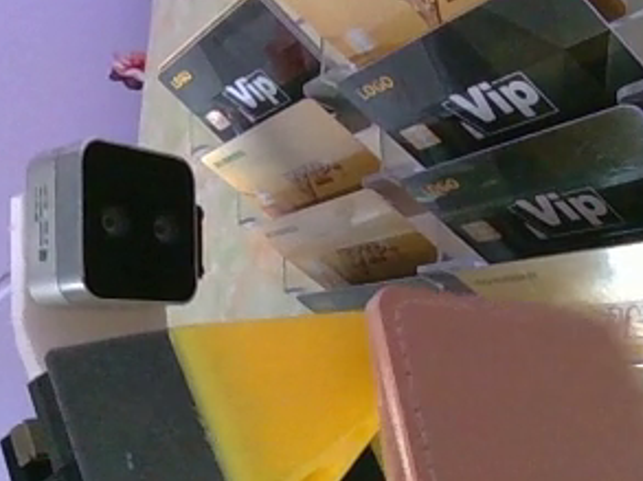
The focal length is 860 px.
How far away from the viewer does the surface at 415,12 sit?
roughly 21.9 cm
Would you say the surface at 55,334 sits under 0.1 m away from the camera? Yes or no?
no
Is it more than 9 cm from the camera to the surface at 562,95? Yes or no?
yes
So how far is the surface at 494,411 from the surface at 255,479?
roughly 4.3 cm
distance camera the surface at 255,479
roughly 14.9 cm
